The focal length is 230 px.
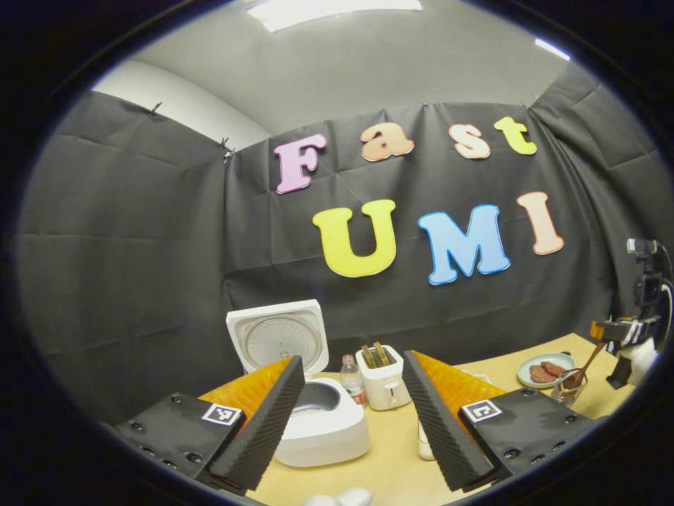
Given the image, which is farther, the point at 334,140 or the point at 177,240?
the point at 334,140

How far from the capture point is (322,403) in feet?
1.93

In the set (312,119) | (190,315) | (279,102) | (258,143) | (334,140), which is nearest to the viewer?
(190,315)

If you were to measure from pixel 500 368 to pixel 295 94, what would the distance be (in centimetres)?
306.3

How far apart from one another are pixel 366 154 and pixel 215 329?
121.0 centimetres

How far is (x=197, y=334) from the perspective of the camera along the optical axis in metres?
0.83

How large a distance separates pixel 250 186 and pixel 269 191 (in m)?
0.14

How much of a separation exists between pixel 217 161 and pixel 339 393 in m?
1.48

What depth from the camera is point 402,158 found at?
0.91 m

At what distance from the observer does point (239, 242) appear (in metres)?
1.12

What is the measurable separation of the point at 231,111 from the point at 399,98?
6.359 feet

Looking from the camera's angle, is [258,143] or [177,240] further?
[258,143]

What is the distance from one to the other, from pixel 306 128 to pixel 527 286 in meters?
1.47

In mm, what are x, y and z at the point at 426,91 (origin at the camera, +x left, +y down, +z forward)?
(-943, -2025, 1709)

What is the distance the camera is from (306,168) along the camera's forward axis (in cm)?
107.7

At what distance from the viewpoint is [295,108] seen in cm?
214.4

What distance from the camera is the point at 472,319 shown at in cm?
79.6

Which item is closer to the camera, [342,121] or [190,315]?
[190,315]

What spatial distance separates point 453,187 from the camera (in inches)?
33.19

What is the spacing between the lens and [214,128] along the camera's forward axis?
1692 millimetres

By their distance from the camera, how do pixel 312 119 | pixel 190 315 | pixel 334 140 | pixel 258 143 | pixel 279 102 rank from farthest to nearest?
pixel 312 119
pixel 279 102
pixel 258 143
pixel 334 140
pixel 190 315

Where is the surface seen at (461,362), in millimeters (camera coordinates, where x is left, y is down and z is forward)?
(-560, 571, 794)

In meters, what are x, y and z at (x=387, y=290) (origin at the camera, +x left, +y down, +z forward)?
(-0.209, 0.179, 0.909)
